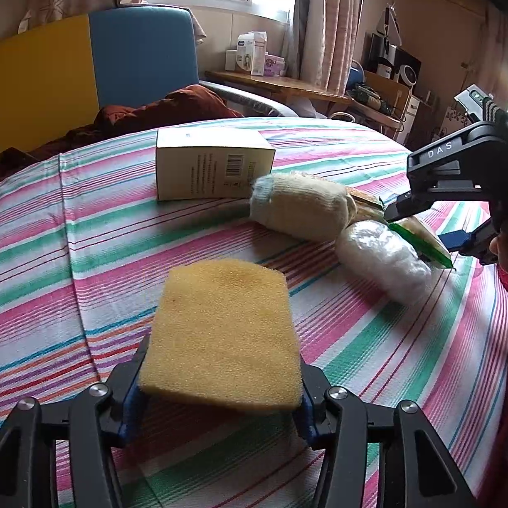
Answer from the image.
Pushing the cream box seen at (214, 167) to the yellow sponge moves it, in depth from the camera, closer
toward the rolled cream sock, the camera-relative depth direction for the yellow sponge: farther
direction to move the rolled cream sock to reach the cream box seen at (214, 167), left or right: left
